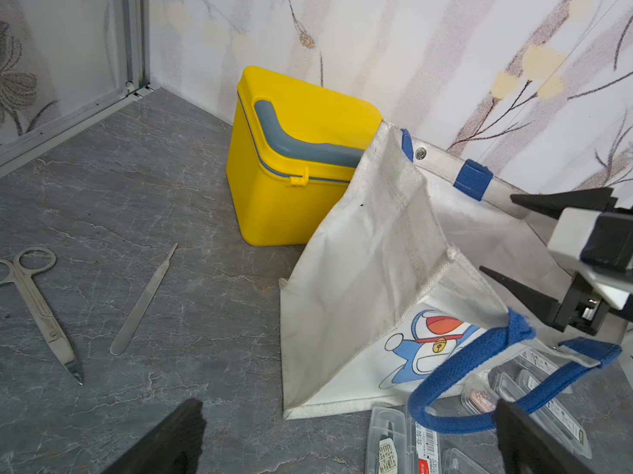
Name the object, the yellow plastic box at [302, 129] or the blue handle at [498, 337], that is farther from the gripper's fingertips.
the yellow plastic box

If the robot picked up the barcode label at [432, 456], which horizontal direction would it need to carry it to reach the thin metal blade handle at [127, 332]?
left

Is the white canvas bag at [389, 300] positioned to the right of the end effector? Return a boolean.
true

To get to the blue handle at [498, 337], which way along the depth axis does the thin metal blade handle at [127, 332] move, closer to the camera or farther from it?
closer

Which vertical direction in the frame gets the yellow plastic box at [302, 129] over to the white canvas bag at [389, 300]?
down

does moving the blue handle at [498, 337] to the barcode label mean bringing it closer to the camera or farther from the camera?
farther

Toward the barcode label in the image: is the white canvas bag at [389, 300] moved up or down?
down

